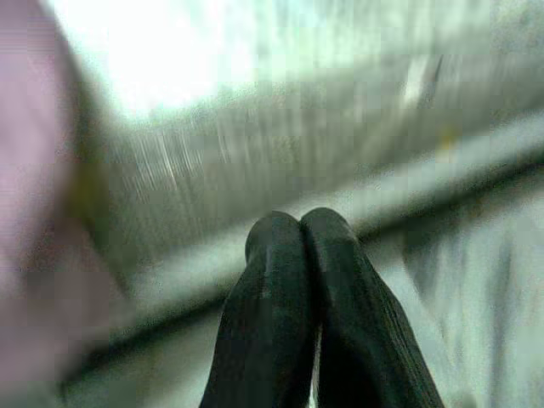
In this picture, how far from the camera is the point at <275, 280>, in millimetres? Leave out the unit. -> 65
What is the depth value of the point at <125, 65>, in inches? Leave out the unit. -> 5.5
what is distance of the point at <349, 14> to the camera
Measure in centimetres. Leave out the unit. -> 16.9
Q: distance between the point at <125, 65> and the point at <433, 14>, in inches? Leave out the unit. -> 6.1
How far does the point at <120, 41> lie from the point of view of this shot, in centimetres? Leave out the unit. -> 14.2
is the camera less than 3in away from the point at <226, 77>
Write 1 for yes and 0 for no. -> 0
